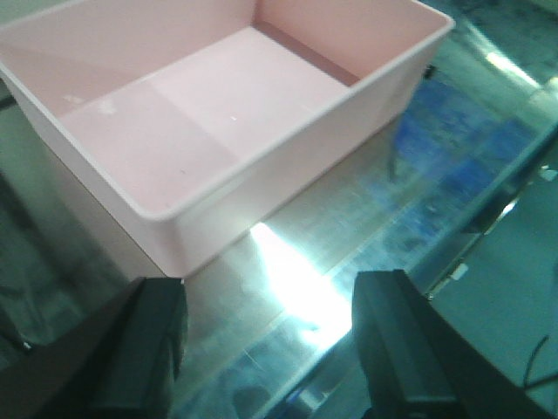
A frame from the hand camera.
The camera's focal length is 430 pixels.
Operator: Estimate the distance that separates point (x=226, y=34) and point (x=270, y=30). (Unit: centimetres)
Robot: Roughly 5.3 centimetres in a straight line.
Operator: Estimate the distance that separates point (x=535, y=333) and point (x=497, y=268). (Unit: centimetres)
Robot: Roughly 19.6 centimetres in a straight line.
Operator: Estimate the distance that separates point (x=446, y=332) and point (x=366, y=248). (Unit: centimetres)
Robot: Roughly 26.4 centimetres in a straight line.
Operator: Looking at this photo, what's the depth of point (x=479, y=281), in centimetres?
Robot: About 123.6 centimetres from the camera.
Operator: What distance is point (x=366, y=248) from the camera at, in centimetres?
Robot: Estimated at 34.3 centimetres.
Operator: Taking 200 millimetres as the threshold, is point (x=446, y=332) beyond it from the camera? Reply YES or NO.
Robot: NO
